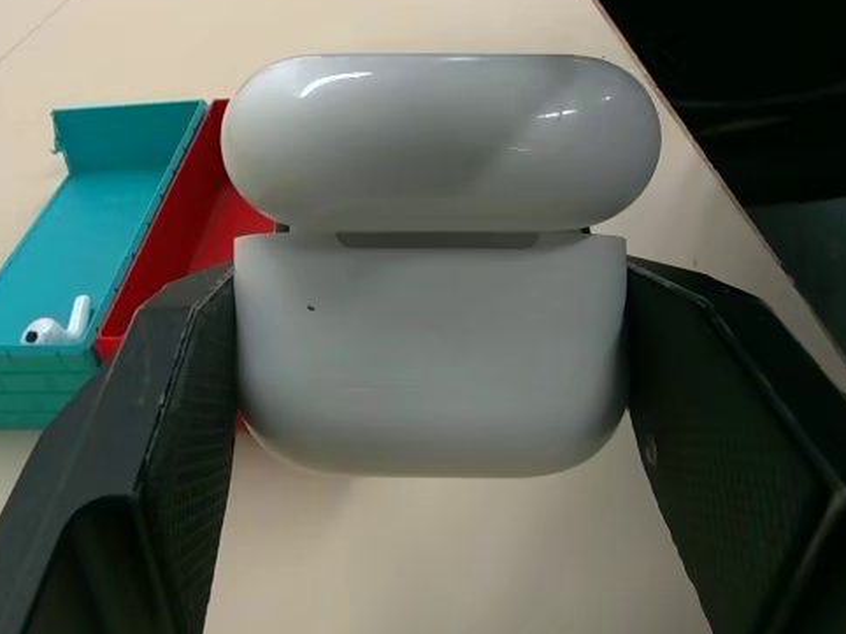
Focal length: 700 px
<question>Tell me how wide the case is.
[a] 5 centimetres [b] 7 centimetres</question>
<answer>[a] 5 centimetres</answer>
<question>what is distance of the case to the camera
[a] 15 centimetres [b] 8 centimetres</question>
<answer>[b] 8 centimetres</answer>
